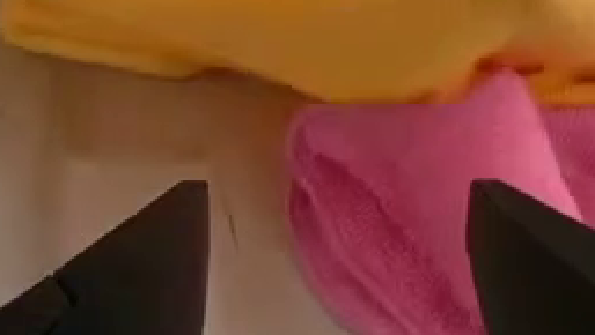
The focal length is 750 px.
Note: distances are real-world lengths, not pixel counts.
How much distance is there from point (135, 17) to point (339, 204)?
0.274 feet

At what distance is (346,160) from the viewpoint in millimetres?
210

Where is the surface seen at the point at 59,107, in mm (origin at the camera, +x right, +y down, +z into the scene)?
(-69, -18, 216)

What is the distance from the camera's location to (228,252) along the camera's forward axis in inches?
8.43

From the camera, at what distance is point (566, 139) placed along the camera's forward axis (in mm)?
243

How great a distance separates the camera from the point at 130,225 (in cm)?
8.9

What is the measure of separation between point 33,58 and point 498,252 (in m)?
0.167

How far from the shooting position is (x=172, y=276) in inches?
3.23

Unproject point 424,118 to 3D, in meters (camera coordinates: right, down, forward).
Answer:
(0.033, -0.013, 0.197)

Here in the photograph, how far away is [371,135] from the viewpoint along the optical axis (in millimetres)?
204

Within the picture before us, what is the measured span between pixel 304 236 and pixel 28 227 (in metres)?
0.076

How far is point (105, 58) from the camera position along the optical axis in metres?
0.220

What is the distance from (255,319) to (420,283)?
0.045m

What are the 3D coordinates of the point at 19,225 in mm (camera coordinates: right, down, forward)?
(-73, 15, 197)

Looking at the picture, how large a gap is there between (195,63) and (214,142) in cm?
2.5

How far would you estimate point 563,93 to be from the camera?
24.5 cm

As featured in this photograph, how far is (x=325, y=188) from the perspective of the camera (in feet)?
0.704
